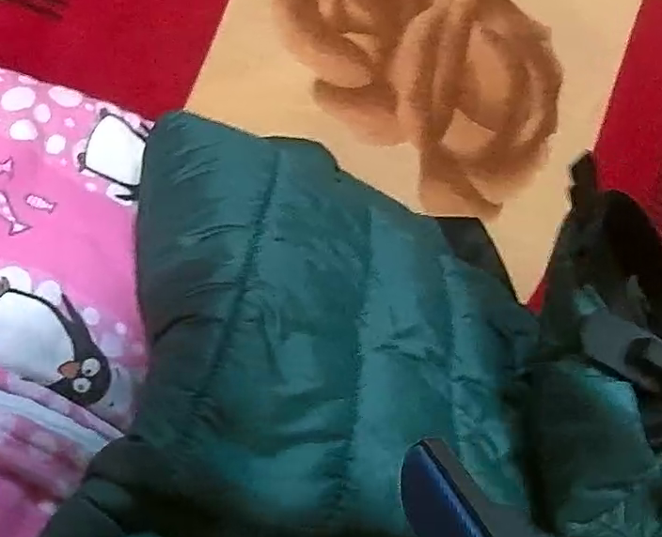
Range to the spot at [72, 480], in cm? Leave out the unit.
15.2
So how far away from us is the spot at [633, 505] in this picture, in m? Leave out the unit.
0.187
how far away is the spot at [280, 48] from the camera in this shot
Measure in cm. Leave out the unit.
31.4
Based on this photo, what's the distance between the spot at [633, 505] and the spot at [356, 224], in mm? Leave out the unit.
163
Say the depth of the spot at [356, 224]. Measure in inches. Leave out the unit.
9.8
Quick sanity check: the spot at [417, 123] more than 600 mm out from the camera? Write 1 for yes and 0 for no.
0
